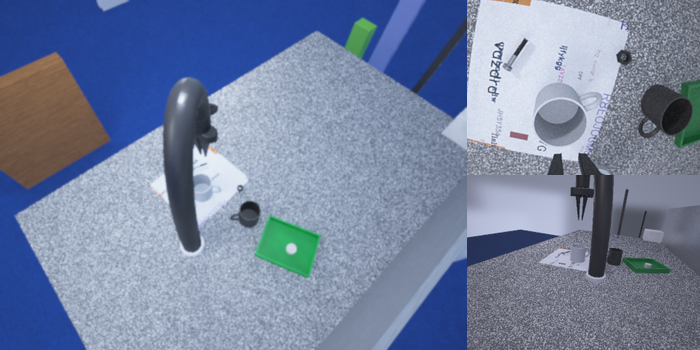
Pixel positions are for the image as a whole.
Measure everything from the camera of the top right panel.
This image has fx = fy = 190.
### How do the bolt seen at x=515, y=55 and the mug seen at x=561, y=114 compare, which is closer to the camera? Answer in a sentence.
In this photo, of the bolt seen at x=515, y=55 and the mug seen at x=561, y=114, the one closer to the camera is the bolt.

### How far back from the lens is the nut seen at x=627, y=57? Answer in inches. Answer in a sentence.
The z-distance from the camera to the nut seen at x=627, y=57 is 14.3 in.

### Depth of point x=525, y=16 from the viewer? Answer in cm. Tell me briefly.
Point x=525, y=16 sits 31.3 cm from the camera.

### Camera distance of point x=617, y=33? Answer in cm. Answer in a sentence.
In this image, the depth of point x=617, y=33 is roughly 35.3 cm.

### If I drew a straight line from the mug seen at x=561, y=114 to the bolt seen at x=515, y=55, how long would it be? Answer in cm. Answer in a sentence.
As the crow flies, the mug seen at x=561, y=114 to the bolt seen at x=515, y=55 is 14.7 cm.

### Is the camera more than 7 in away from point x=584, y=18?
Yes.

